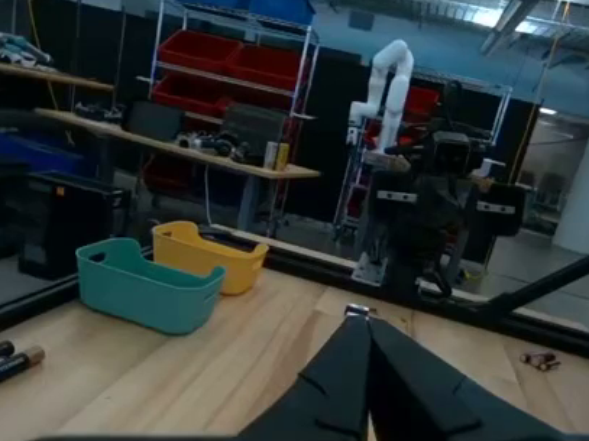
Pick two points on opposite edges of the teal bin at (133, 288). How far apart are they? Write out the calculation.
Physical size ≈ 14.9 cm
Opposite edges: (79, 264), (213, 306)
Apparent size = √((213 − 79)² + (306 − 264)²) = 140 px
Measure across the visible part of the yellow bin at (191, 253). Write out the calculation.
Physical size ≈ 14.9 cm
Opposite edges: (153, 241), (259, 273)
Apparent size = √((259 − 153)² + (273 − 241)²) = 111 px
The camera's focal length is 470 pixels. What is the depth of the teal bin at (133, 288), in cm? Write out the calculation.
Distance from the camera = focal length × physical size ÷ apparent size = 470 × 14.9 ÷ 140 = 50.0 cm
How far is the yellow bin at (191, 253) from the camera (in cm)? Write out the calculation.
Distance from the camera = focal length × physical size ÷ apparent size = 470 × 14.9 ÷ 111 = 63.1 cm
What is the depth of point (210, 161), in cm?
259.5
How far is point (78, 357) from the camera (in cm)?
42.8
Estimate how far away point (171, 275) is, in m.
0.587
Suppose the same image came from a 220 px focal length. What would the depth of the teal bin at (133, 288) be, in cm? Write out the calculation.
Distance from the camera = focal length × physical size ÷ apparent size = 220 × 14.9 ÷ 140 = 23.4 cm
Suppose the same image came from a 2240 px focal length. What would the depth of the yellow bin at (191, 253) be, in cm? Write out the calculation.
Distance from the camera = focal length × physical size ÷ apparent size = 2240 × 14.9 ÷ 111 = 300.7 cm
